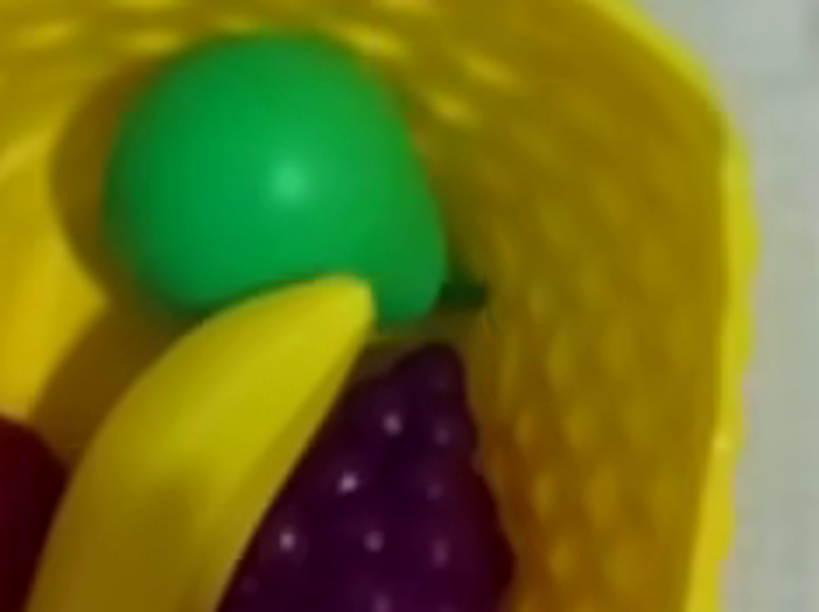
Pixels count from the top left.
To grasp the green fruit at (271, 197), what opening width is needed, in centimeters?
approx. 7.1 cm
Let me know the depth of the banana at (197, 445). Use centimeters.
approx. 27.0 cm
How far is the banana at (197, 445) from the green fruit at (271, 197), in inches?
approx. 2.2 in
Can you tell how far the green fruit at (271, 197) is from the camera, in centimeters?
approx. 28.4 cm
